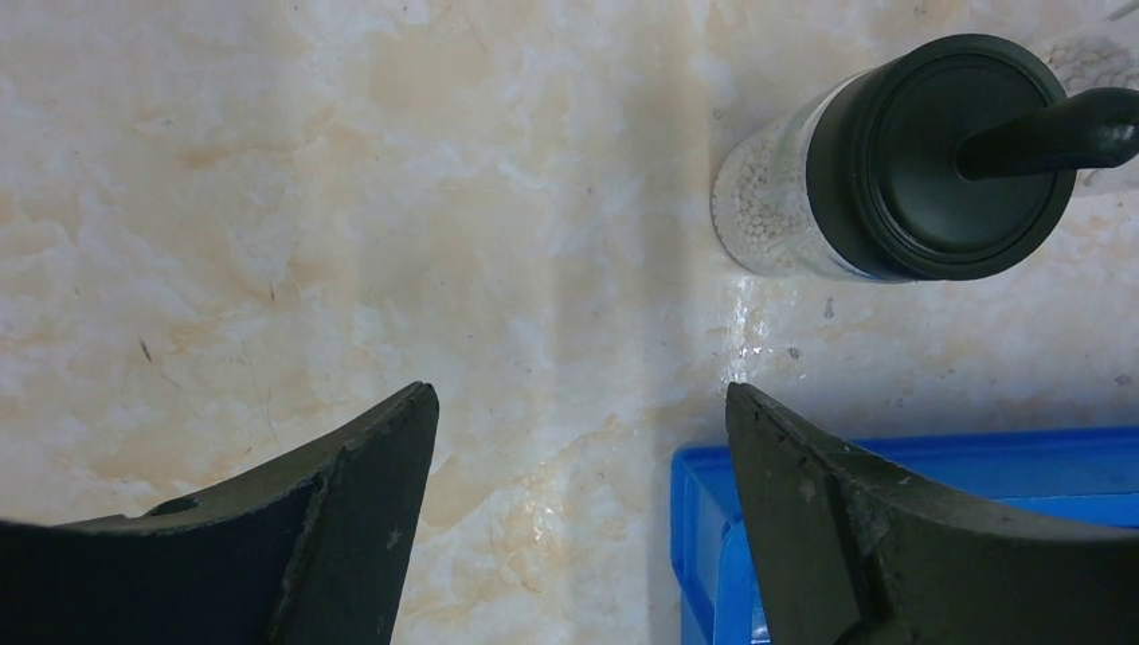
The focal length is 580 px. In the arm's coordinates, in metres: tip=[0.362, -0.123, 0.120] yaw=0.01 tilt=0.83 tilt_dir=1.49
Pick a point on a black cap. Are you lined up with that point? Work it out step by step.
Black cap: pixel (915, 222)
Spot straight below the gripper: (556, 357)
Offset right in the image ≈ 0.083 m
Offset up in the image ≈ 0.045 m
Image right, in the arm's axes = (cos(yaw), sin(yaw)) = (cos(0.01), sin(0.01)) = (1.000, 0.010)
Image up, in the arm's axes = (-sin(yaw), cos(yaw)) = (-0.010, 1.000)
Move = offset right * image right + offset up * image up = 0.083 * (1.000, 0.010) + 0.045 * (-0.010, 1.000) = (0.083, 0.046) m
Target = tip + move = (0.362, -0.123) + (0.083, 0.046) = (0.445, -0.077) m
Distance to move = sqrt(0.083^2 + 0.046^2) = 0.095 m
Lined up (within 0.02 m)? 0.095 >= 0.02, so no
